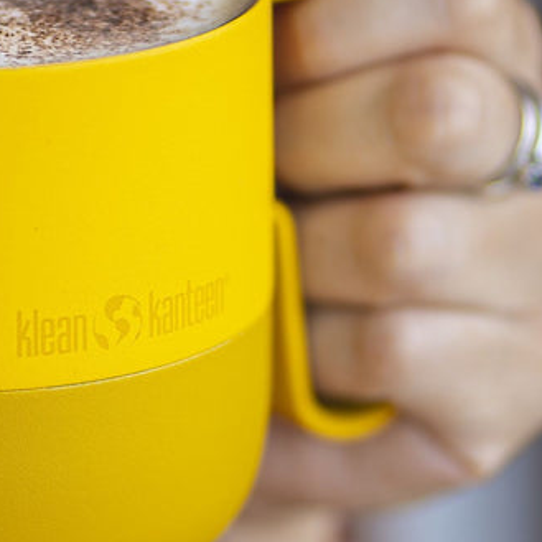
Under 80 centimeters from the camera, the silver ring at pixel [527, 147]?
yes
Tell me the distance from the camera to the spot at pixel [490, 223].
Maybe 36.2 centimeters.
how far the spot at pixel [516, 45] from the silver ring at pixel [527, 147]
They're about 1.6 centimeters apart.
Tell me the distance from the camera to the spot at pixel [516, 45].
About 35.8 centimeters from the camera.
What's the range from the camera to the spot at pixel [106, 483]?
I'd say 28.7 centimeters.
